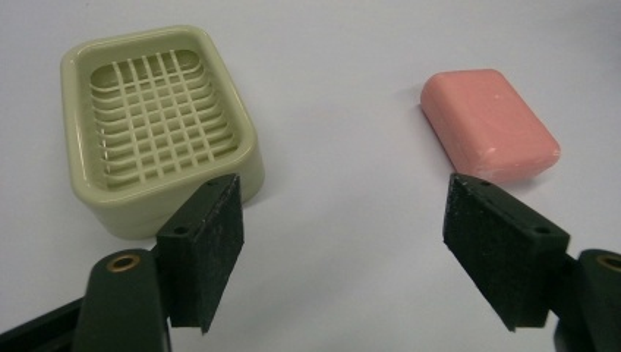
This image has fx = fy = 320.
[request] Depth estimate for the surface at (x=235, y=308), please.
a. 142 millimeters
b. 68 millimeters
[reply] a
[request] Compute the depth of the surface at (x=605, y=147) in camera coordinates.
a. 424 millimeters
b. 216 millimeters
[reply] b
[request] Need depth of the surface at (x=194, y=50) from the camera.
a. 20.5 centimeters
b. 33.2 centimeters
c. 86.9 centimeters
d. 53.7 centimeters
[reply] a
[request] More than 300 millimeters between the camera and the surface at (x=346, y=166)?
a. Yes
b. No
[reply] b
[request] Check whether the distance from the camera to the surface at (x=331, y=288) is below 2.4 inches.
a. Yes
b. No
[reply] b
